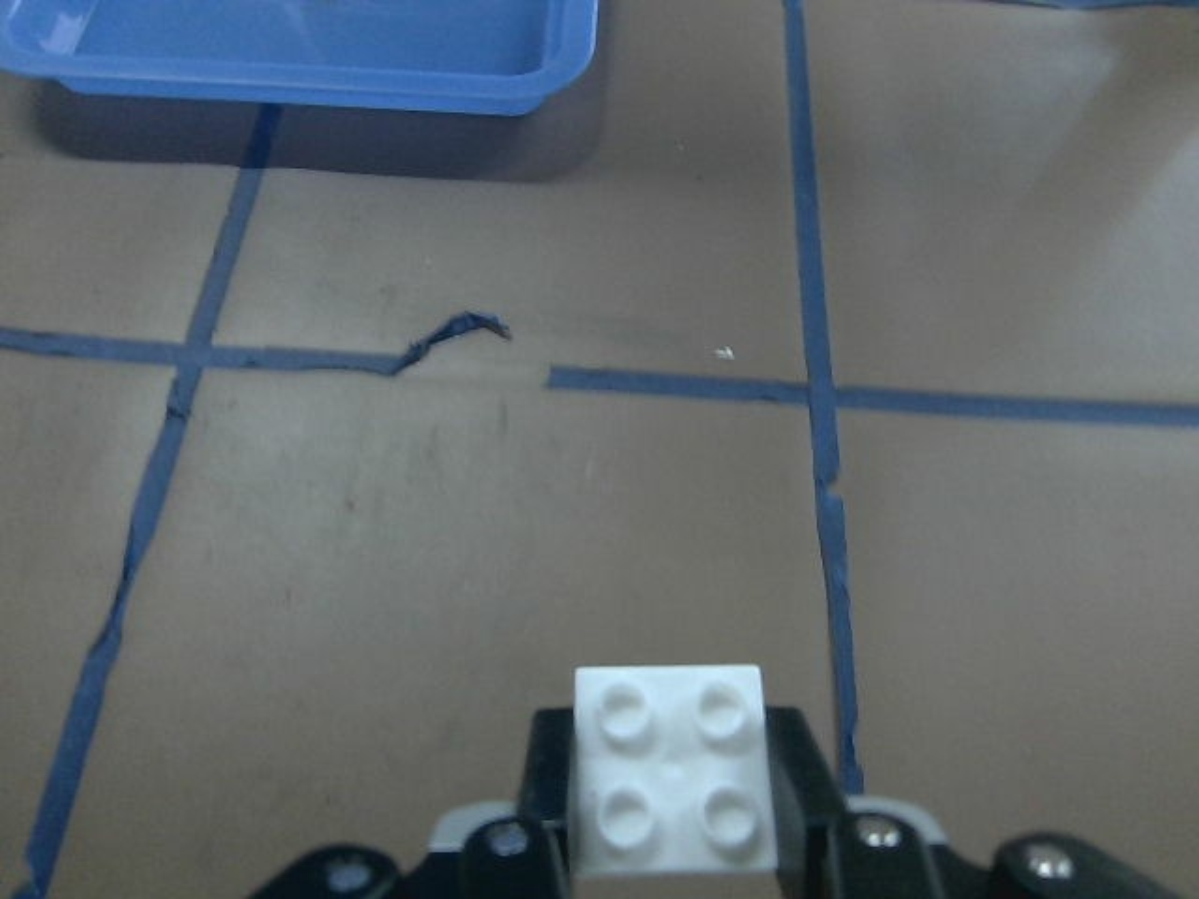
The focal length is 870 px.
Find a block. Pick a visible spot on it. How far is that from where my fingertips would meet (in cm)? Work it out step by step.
Where the fingertips would meet: at (667, 763), depth: about 16.0 cm
Block: at (667, 772), depth: about 14.1 cm
Ahead = object depth - fingertip depth = 14.1 - 16.0 = -1.9 cm
Right of the fingertips: about -0.1 cm
Down from the fingertips: about -0.5 cm
Straight-line distance = sqrt(ahead^2 + right^2 + down^2) = sqrt((-1.9)^2 + (-0.1)^2 + (-0.5)^2) = 2.0 cm
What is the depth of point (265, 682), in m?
0.279
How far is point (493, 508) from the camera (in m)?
0.308
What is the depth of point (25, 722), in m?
0.272
